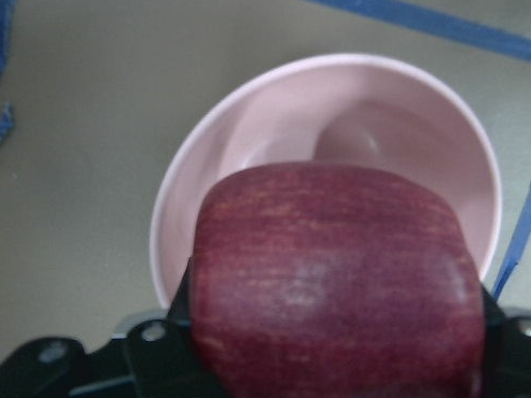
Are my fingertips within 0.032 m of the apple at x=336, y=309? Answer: No
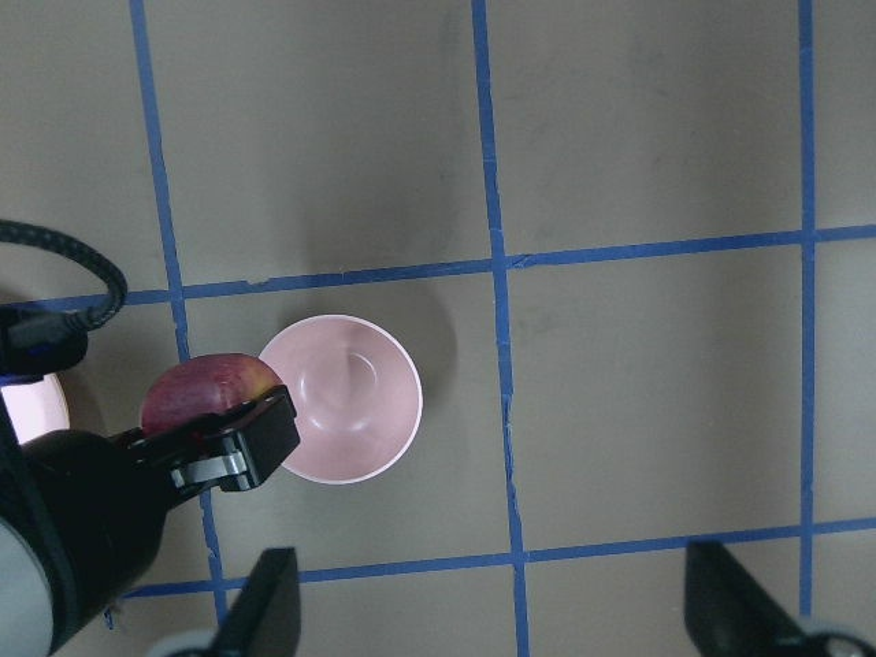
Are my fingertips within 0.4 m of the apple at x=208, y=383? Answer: Yes
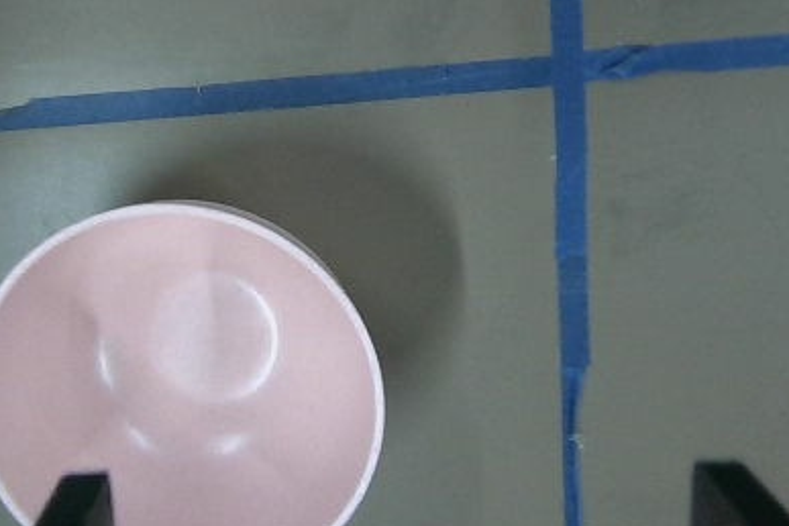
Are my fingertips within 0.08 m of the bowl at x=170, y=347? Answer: No
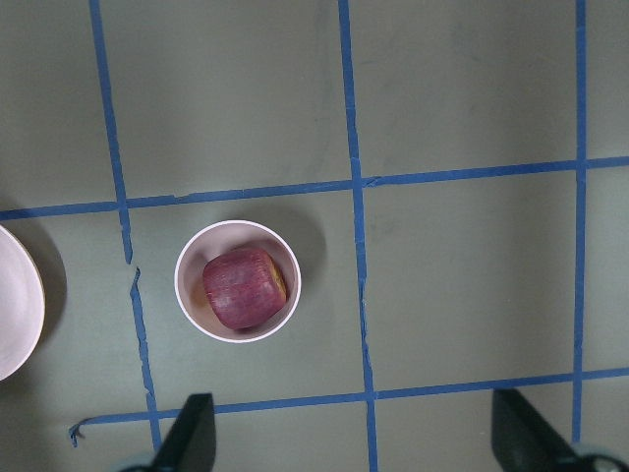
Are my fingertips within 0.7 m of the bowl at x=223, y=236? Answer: Yes
